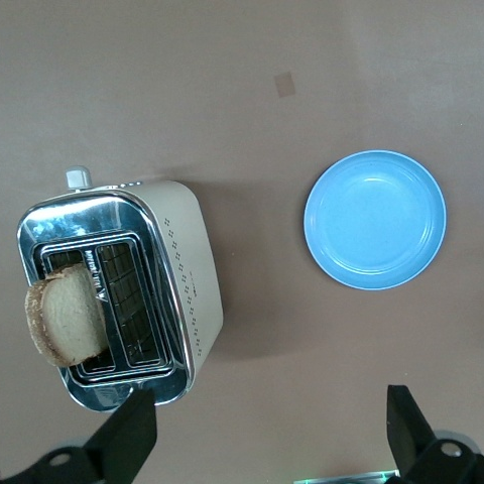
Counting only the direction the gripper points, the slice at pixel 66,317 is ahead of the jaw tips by 22.6 cm.
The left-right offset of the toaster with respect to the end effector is 15.3 cm left.
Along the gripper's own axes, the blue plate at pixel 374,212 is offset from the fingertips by 11.8 cm right, 7.6 cm up and 40.5 cm forward.
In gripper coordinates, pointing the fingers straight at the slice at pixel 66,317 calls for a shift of 22.5 cm left and 2.9 cm down.
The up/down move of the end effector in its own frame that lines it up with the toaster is 5.4 cm up.
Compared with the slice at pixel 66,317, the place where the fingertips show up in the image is lower.
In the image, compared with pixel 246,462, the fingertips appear higher.
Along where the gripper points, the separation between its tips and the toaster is 23.6 cm.
